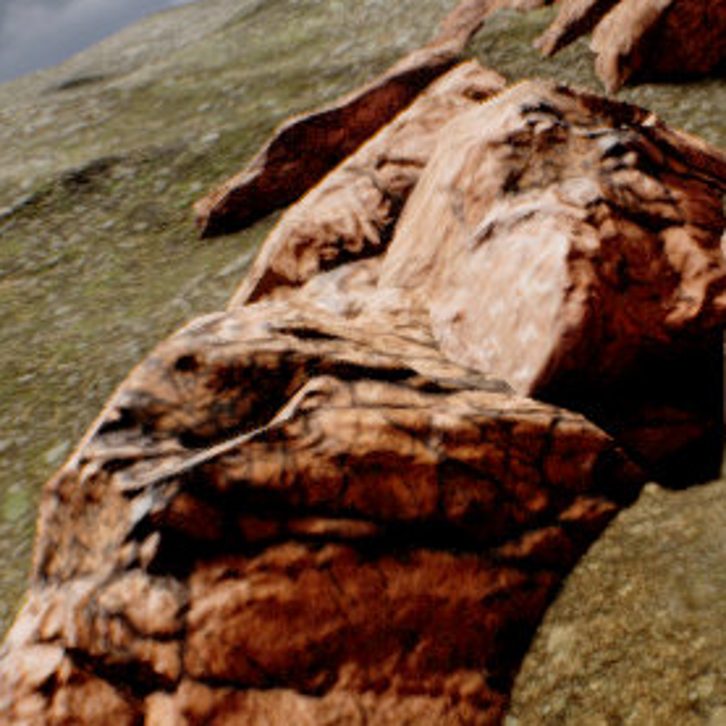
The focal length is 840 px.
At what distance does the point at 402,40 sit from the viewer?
184 feet

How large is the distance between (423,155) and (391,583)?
80.2ft

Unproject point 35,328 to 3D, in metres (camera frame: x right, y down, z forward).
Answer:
(-14.51, -1.50, 42.08)

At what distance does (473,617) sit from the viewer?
18552mm

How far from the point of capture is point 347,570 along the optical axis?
1863cm

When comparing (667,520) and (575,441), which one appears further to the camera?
(575,441)

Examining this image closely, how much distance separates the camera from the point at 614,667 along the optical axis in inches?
674

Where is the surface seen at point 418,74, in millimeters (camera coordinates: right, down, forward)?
(3396, -16170, 47725)

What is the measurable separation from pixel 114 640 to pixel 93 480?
424cm

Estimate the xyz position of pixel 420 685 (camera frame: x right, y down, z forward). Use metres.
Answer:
(1.30, 6.80, 17.61)

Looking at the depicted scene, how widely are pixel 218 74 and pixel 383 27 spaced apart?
13.1 m

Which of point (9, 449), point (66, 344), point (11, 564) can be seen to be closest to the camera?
point (11, 564)

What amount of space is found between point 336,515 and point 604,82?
30.4m

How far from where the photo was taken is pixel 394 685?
1752 cm

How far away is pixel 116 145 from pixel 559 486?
47285 millimetres

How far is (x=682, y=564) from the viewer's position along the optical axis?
18.2 m

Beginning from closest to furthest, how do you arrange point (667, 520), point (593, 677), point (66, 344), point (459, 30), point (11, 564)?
1. point (593, 677)
2. point (667, 520)
3. point (11, 564)
4. point (66, 344)
5. point (459, 30)

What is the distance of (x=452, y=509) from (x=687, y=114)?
24.6 m

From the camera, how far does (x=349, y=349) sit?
23.4 metres

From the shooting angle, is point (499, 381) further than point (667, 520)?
Yes

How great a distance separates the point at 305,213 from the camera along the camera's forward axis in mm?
35610

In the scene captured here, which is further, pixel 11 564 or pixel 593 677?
pixel 11 564

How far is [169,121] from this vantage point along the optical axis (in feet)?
197
